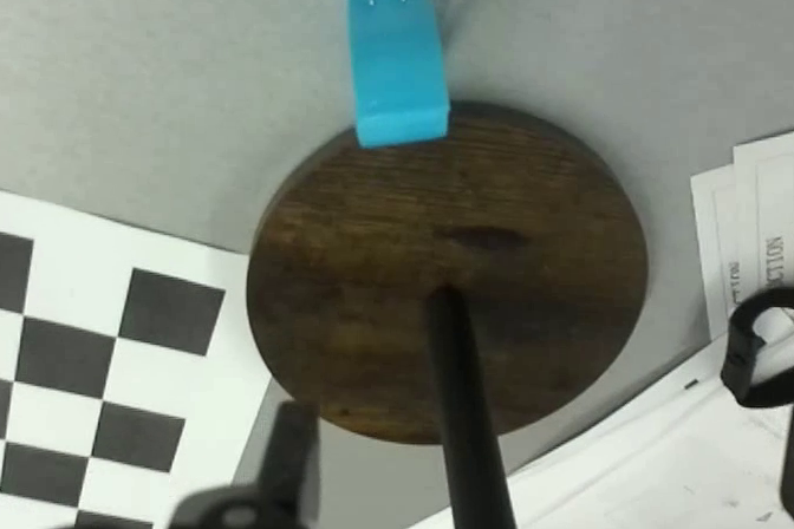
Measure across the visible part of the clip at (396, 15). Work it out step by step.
Physical size ~ 2.3 cm
Edges: (348, 19), (433, 12)
Apparent size = sqrt((433 - 348)**2 + (19 - 12)**2) = 85 px
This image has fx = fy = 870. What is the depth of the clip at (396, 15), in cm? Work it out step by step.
Depth = focal length * physical size / apparent size = 870 * 2.3 / 85 = 23.5 cm
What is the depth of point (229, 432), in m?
0.425
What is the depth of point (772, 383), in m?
0.408
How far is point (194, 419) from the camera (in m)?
0.419
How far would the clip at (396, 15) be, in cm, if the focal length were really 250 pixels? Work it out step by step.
Depth = focal length * physical size / apparent size = 250 * 2.3 / 85 = 6.8 cm
